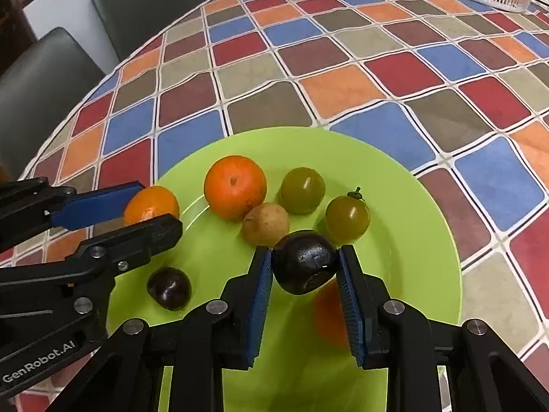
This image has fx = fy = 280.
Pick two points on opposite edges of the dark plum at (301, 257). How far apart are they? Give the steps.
Physical size: about 2.7 cm
Opposite edges: (288, 234), (319, 287)
Apparent size = sqrt((319 - 288)^2 + (287 - 234)^2) = 61 px
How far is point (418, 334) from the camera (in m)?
0.064
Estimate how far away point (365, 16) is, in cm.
36.4
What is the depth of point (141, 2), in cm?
68.9
